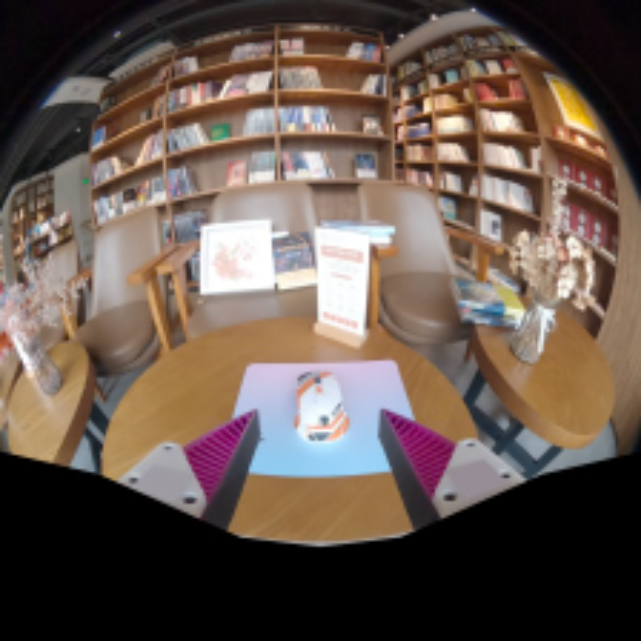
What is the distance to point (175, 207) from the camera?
163.0 cm

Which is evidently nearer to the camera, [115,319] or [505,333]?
[505,333]

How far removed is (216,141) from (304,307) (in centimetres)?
146.8

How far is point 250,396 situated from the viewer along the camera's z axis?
36.7 cm

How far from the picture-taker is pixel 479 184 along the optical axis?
1715 mm

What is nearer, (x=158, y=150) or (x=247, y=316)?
(x=247, y=316)

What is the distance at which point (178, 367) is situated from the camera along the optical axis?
16.47 inches

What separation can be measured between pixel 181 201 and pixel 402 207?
172.0 centimetres

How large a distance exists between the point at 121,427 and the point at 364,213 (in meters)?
1.089

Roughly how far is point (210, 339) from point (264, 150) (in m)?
1.803

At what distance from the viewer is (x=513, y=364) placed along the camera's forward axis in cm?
39.7

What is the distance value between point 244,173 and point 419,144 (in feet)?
8.444

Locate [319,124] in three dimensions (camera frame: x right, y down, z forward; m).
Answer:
(-0.012, -1.387, 1.375)

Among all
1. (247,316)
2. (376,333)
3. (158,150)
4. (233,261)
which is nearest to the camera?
(376,333)

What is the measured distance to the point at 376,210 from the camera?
1.008 metres

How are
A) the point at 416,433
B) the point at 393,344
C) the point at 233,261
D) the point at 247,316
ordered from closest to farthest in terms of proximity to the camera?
the point at 416,433
the point at 393,344
the point at 247,316
the point at 233,261

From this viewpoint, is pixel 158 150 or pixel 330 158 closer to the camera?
pixel 158 150

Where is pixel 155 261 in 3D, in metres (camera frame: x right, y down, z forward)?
(-0.549, -0.193, 0.686)

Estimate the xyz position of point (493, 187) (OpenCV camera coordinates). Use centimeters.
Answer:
(154.6, -118.3, 158.5)

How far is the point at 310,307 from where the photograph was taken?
80.5 centimetres

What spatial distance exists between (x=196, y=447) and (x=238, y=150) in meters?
2.136

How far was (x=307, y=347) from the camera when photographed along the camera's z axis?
18.55 inches

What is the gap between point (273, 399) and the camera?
36.3 centimetres
